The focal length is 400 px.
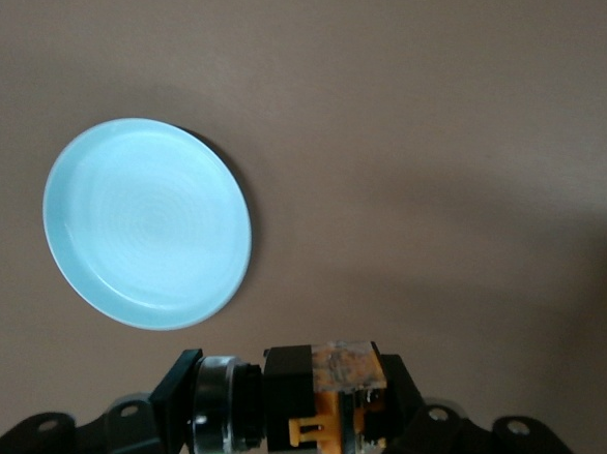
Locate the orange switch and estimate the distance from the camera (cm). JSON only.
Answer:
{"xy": [319, 401], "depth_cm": 12.5}

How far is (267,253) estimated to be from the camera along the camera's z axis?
35.7 cm

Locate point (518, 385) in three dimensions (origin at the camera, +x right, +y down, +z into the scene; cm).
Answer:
(19.6, 14.5, 35.6)

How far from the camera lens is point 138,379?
1.328 ft

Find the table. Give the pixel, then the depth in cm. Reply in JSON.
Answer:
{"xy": [447, 132], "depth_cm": 31.5}

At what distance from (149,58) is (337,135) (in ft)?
0.54

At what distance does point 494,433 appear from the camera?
0.328 ft

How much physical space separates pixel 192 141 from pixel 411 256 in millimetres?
208

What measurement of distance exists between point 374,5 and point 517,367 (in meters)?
0.33

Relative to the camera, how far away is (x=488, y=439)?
0.10 m

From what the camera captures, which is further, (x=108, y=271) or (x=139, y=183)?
(x=108, y=271)

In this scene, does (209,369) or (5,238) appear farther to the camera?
(5,238)

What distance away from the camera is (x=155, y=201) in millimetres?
353

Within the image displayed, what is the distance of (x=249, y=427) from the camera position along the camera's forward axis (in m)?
0.13

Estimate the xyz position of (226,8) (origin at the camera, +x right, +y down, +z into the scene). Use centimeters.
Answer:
(-6.0, -17.1, 31.5)

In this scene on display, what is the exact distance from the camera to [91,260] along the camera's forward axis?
0.37 meters

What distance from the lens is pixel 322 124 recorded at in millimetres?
326

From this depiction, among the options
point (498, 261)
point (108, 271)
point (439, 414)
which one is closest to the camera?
point (439, 414)

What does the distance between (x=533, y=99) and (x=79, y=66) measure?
368mm
